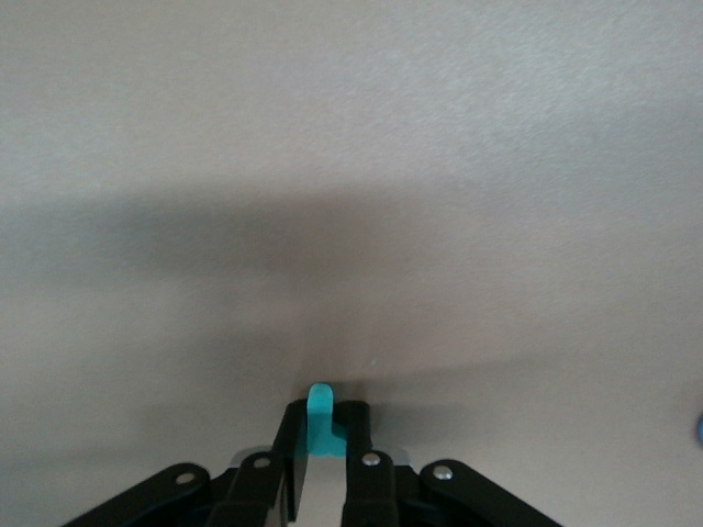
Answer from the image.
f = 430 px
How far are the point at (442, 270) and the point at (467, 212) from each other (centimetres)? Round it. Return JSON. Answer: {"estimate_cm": 2}
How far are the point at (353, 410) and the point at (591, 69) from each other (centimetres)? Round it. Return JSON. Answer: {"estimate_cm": 13}
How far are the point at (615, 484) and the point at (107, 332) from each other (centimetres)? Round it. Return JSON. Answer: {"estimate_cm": 20}
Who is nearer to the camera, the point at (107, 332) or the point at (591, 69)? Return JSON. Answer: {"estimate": "point at (591, 69)"}
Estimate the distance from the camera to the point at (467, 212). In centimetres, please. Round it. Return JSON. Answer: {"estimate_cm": 14}
